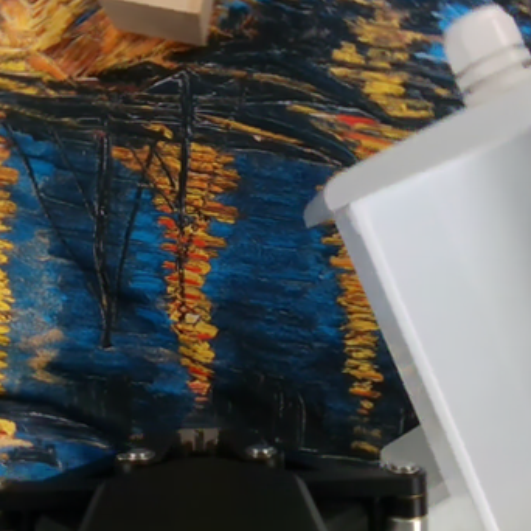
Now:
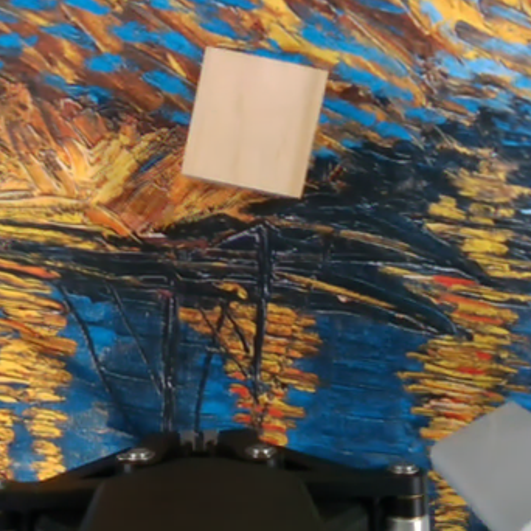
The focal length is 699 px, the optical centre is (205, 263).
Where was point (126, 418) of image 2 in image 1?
[64, 243]
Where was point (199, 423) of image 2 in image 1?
[127, 246]
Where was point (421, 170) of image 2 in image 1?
[323, 19]
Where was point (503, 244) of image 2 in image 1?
[400, 85]
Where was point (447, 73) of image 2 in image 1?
out of view
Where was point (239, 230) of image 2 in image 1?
[164, 76]
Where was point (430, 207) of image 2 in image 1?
[333, 53]
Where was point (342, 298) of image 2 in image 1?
[257, 138]
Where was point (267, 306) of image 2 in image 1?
[190, 145]
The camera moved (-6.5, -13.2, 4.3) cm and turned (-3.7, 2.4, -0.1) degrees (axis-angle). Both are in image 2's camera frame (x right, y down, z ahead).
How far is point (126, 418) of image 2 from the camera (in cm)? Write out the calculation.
Same point in image 1: (64, 243)
Lens distortion: small
With the camera's turn undone = (64, 243) rotated by (3.7, -2.4, 0.1) degrees = (33, 197)
Parallax in y = 197 - 418 = -221 px
Pixels from centre = 197 - 263 = -66 px
Depth = (focal length * move down - pixels from centre * move ahead) / parallax = (699 * (-13.2) - (-66) * 4.3) / (-221) = (-9226.8 - (-283.8)) / (-221) = -8943 / (-221) = 40.5 cm
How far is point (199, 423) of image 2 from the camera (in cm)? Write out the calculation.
Same point in image 1: (127, 246)
Lens distortion: small
With the camera's turn undone = (127, 246) rotated by (3.7, -2.4, 0.1) degrees = (97, 200)
Parallax in y = 200 - 423 = -223 px
Pixels from centre = 200 - 263 = -63 px
Depth = (focal length * move down - pixels from centre * move ahead) / parallax = (699 * (-13.2) - (-63) * 4.3) / (-223) = (-9226.8 - (-270.9)) / (-223) = -8955.9 / (-223) = 40.2 cm
